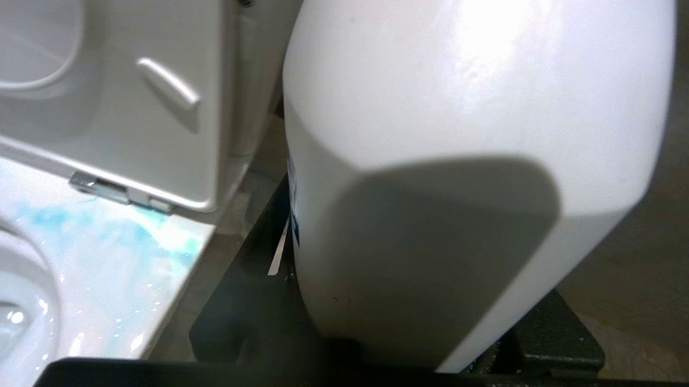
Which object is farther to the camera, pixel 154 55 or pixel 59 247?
pixel 59 247

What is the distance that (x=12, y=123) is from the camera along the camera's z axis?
0.281 m

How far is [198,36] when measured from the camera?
20.0cm

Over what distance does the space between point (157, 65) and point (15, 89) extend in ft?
0.438

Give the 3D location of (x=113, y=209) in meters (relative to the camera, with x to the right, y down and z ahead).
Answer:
(-0.242, 0.019, 0.354)

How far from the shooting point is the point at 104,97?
9.61 inches

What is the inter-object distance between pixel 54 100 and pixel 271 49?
166 mm

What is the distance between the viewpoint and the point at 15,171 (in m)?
0.335

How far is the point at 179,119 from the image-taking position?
0.825ft

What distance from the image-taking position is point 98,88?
0.239 m

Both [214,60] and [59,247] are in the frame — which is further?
[59,247]

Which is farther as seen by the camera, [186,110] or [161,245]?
[161,245]

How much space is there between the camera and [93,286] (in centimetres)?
32.3

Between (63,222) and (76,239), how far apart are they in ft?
0.071

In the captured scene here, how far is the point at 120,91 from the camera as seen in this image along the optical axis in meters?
0.239

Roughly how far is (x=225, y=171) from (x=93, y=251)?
0.164m

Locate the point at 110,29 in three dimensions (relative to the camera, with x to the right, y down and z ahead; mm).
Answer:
(-141, -97, 203)

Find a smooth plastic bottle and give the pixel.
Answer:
[458, 160]
